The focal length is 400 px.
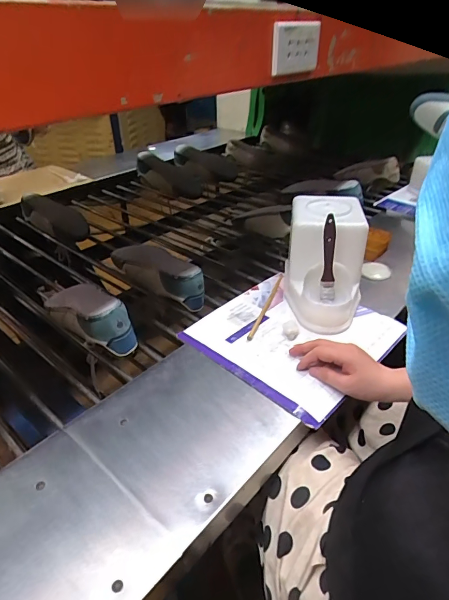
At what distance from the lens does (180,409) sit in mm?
576

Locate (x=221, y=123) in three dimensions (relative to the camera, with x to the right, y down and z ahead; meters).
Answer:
(-0.016, -0.981, 2.236)

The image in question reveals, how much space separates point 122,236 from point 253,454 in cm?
91.3

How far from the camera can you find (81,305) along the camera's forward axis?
742mm

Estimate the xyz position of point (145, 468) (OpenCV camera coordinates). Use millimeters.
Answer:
(-98, 207, 495)

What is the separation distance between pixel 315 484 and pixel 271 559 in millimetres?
101

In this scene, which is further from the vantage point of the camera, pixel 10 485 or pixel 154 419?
pixel 154 419

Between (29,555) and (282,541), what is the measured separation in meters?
0.278

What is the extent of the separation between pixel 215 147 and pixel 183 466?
1656 millimetres

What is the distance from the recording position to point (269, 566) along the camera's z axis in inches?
19.20

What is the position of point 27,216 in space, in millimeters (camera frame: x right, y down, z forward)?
(-575, -242, 1171)

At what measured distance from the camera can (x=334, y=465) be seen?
53.7 centimetres

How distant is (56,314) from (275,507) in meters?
0.521

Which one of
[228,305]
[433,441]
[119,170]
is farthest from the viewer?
[119,170]

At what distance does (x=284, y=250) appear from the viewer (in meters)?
1.040

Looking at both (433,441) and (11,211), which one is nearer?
(433,441)

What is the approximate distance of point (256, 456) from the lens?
1.671 ft

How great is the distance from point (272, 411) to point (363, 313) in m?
0.299

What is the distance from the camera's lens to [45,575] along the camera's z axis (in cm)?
40.0

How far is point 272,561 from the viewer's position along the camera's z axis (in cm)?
48.1

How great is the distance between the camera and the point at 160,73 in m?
0.572

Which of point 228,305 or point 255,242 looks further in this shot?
point 255,242

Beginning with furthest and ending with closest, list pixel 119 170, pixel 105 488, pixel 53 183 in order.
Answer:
pixel 119 170 > pixel 53 183 > pixel 105 488
